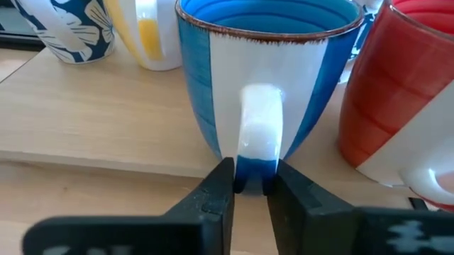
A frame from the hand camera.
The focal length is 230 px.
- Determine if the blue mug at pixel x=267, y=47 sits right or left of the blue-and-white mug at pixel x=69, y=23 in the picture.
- Right.
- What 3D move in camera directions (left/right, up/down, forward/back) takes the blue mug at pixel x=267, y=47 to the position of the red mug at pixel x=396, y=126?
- Right by 74 mm, down by 28 mm, forward by 37 mm.
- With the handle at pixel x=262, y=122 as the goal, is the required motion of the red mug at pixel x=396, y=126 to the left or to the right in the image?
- Left.
